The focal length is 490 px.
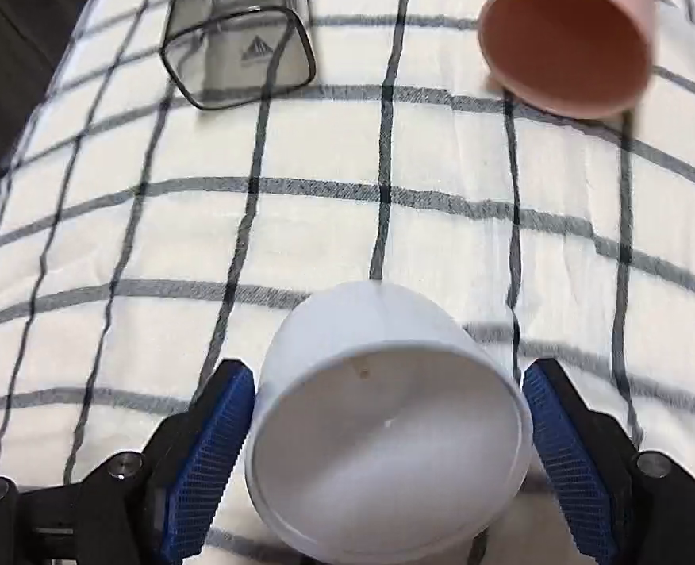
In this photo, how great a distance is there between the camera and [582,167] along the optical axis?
18.6 centimetres

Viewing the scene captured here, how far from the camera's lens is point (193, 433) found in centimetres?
9.1

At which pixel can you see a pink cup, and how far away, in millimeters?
(572, 15), 170 millimeters

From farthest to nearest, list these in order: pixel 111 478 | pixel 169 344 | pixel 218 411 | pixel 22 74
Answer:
1. pixel 22 74
2. pixel 169 344
3. pixel 218 411
4. pixel 111 478

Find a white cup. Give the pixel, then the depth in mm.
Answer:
[389,428], 113 mm

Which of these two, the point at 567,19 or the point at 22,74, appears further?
the point at 22,74

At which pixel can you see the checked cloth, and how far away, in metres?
(382, 205), 0.199 metres

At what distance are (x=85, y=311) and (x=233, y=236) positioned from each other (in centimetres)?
8.5

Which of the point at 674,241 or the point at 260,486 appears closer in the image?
the point at 260,486

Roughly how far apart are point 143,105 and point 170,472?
22.7 cm

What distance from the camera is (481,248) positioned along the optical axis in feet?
0.606

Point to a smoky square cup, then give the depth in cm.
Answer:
(243, 31), 18.8 cm

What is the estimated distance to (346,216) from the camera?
201 millimetres

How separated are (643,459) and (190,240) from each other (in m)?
0.193

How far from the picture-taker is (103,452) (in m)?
0.189

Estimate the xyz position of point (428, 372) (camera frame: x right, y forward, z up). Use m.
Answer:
(0.019, 0.112, -0.021)

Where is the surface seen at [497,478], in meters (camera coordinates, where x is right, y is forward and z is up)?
(0.037, 0.113, -0.050)

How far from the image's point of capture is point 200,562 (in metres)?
0.167

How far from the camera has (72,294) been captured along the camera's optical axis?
0.713 ft

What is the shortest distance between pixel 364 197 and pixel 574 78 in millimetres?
108

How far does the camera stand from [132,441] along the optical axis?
188 millimetres
